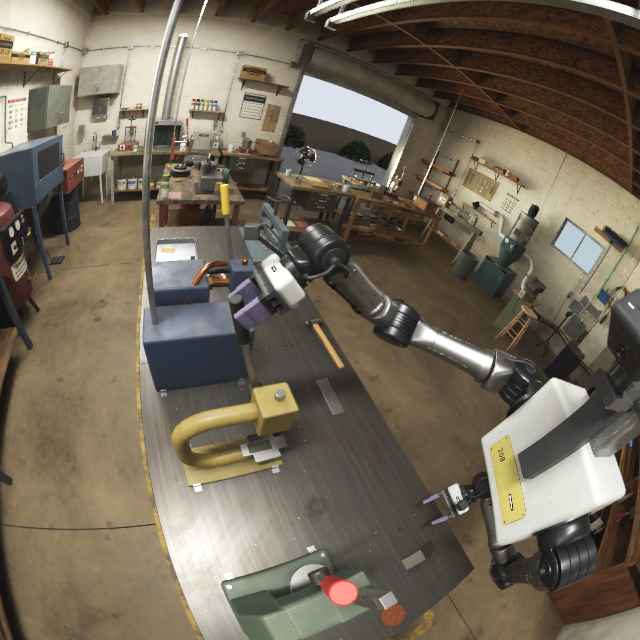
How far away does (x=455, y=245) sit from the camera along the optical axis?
5.350 m

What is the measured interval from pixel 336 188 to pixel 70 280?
11.217 ft

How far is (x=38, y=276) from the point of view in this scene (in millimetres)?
1929

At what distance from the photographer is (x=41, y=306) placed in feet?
5.635

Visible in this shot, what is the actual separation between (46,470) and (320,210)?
3846 mm

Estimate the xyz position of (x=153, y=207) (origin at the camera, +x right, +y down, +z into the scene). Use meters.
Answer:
(-2.662, -1.799, 3.659)

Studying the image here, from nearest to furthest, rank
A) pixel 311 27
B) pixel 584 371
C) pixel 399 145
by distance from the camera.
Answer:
1. pixel 311 27
2. pixel 584 371
3. pixel 399 145

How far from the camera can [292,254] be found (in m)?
0.443

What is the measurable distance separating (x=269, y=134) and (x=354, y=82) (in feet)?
6.403

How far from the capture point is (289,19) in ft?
9.106

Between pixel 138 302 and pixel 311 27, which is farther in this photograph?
pixel 311 27

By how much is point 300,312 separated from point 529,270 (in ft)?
16.283

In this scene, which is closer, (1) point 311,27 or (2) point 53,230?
(2) point 53,230

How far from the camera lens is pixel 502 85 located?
2.469 metres

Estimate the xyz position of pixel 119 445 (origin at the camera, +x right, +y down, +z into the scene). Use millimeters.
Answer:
(-1246, 780, 1296)

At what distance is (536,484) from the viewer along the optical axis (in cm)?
37.3

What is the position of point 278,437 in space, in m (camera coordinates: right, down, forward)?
(-0.125, 0.354, 0.784)

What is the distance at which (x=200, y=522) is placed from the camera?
569 millimetres

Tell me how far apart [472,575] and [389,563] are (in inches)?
58.08

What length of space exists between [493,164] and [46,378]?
7705mm

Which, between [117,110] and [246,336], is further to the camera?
[117,110]

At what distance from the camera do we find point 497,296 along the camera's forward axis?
4.851 m

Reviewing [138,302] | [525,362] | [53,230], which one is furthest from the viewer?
[53,230]
